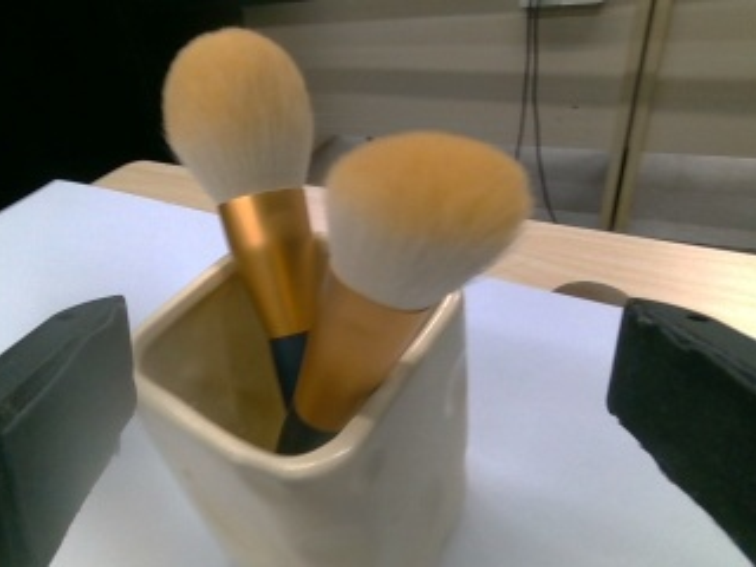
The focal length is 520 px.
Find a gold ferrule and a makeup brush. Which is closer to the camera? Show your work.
Gold ferrule: pixel (265, 218), depth ≈ 15.8 cm
Makeup brush: pixel (421, 230), depth ≈ 10.1 cm
Comparison: 10.1 < 15.8
Answer: makeup brush
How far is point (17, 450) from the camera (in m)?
0.06
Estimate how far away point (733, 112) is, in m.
1.09
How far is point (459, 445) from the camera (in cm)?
17.1
